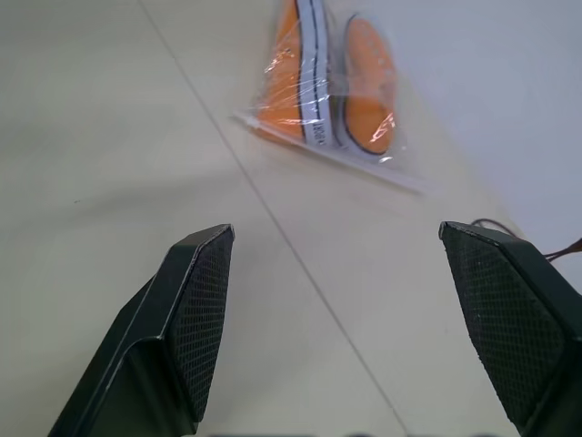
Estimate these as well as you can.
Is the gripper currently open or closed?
It is open.
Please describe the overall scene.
Two black, textured gripper fingers reach in over a pale, smooth surface crossed by a thin dark line. Beyond them lies a transparent plastic bag containing orange items, one with a light band bearing dark markings. A thin brownish cord or wire is partly visible near the right-hand finger.
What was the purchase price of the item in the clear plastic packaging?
The photo cannot show that.
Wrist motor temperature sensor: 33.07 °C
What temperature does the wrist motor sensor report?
33.07 °C
What is the depth value of the bag at pixel column 332, row 86 in centimeters? Leave out the unit.
36.9
